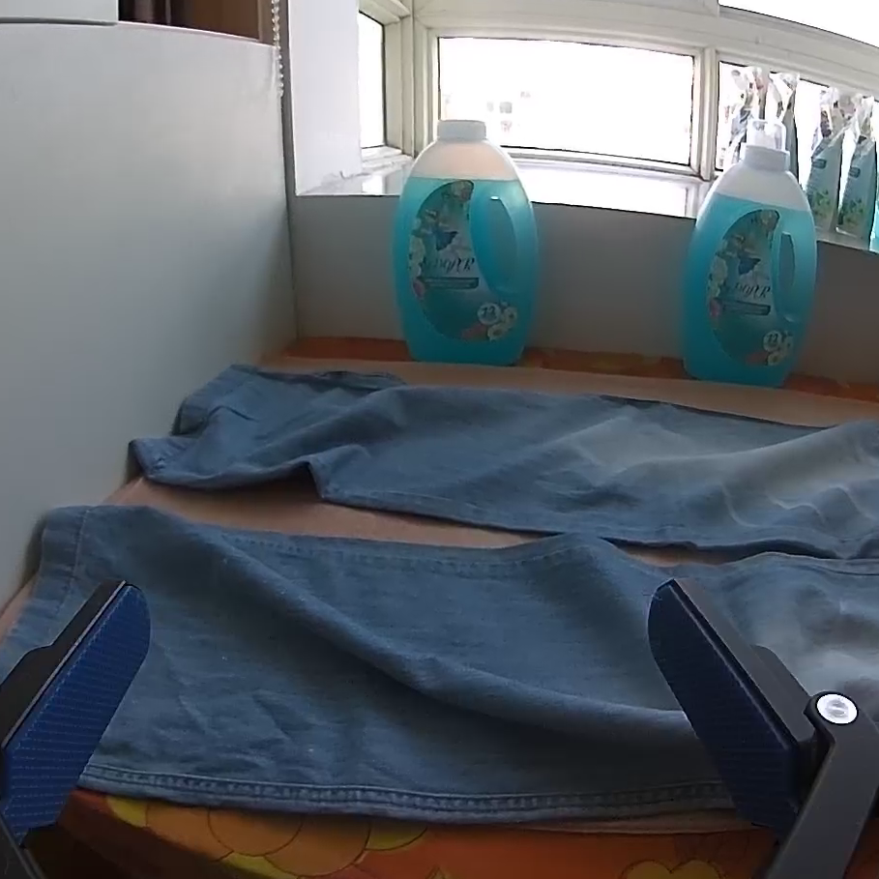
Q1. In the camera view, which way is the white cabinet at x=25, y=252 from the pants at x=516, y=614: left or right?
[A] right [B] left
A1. [B]

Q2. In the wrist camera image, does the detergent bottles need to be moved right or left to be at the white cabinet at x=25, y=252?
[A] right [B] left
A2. [B]

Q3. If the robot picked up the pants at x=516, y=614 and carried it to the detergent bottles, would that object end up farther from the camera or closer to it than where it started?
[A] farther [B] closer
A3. [A]

